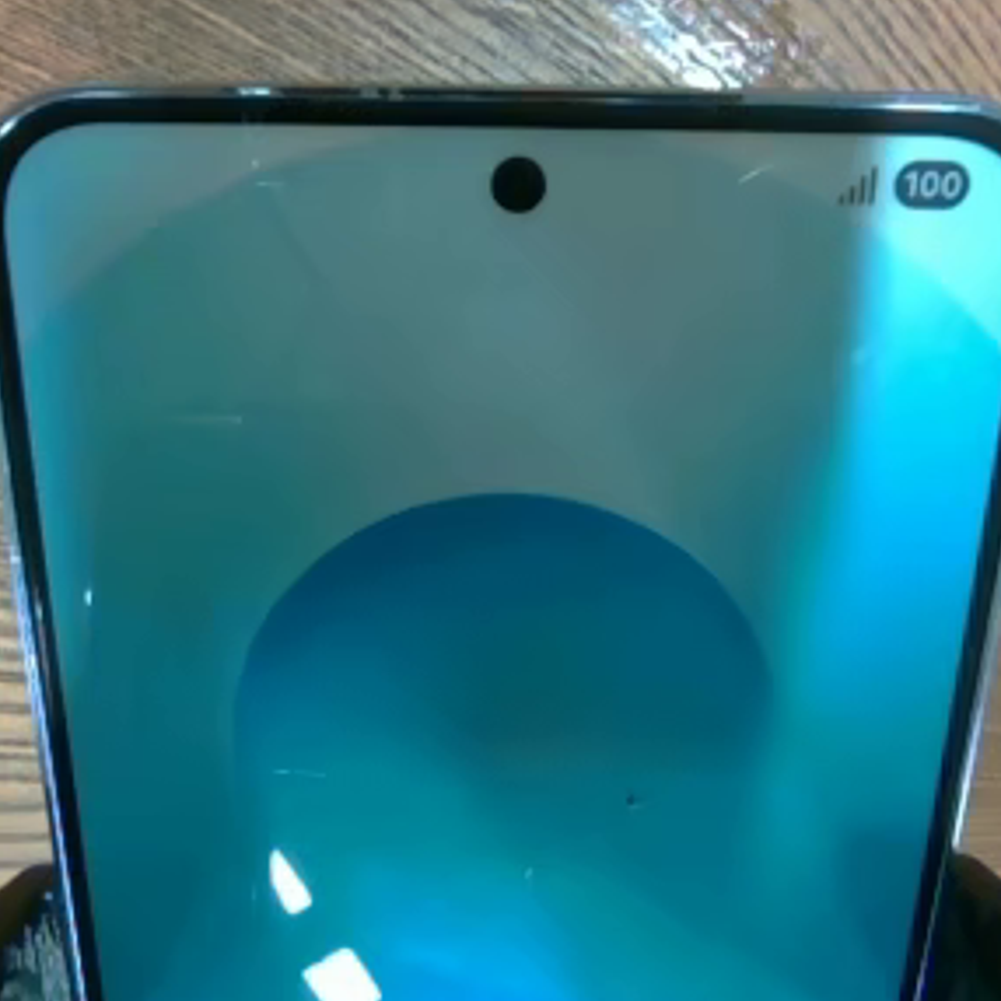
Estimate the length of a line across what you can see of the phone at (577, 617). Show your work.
Real size ≈ 6.9 cm
Opposite edges: (21, 620), (990, 615)
Apparent size = √((990 - 21)² + (620 - 615)²) = 969 px
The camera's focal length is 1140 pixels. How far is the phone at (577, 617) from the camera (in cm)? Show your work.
Distance = focal length · real size / apparent size = 1140 · 6.9 / 969 = 8.1 cm
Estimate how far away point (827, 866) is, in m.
0.09
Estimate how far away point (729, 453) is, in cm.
7.7
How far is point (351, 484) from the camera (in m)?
0.08
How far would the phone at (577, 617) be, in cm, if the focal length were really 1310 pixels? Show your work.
Distance = focal length · real size / apparent size = 1310 · 6.9 / 969 = 9.3 cm
